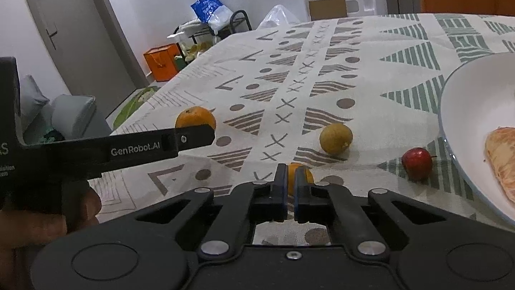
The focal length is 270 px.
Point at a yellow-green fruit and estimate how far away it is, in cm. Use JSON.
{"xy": [335, 139], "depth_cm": 21.4}
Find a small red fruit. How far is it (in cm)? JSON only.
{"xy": [416, 162], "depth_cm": 17.1}
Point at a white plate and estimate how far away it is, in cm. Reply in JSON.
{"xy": [472, 92], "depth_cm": 19.9}
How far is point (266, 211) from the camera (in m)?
0.089
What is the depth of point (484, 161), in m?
0.162
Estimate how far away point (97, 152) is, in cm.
11.2
